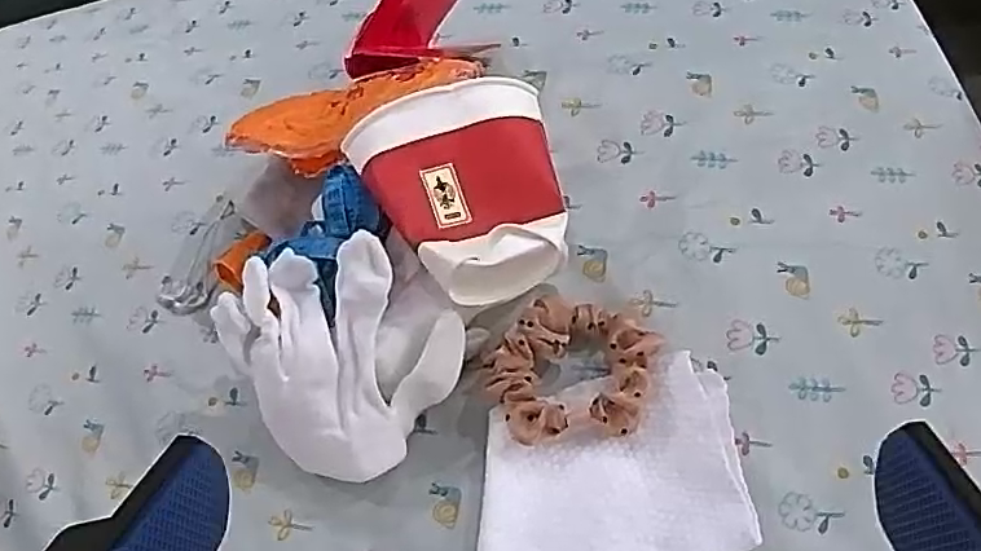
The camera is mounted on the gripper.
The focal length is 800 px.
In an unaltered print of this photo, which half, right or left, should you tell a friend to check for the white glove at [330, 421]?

Left

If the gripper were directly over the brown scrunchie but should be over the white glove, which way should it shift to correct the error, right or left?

Left

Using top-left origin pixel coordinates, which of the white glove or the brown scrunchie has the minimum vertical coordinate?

The brown scrunchie

